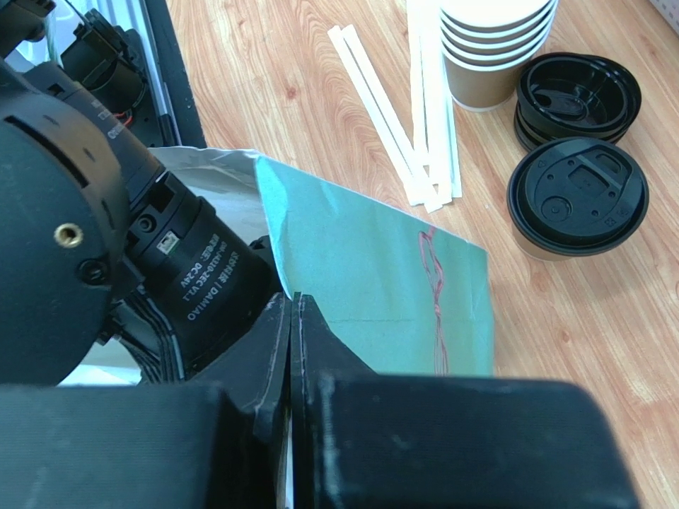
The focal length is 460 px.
Q1. Does point (x=671, y=22) appear deeper in the image than point (x=180, y=436)? (yes/no)
A1. Yes

Q2. Figure out whether point (x=361, y=44) or point (x=675, y=382) is nearer the camera.
A2. Point (x=675, y=382)

Q3. Camera-wise, point (x=521, y=37) or point (x=266, y=254), which is closer?
A3. Point (x=266, y=254)

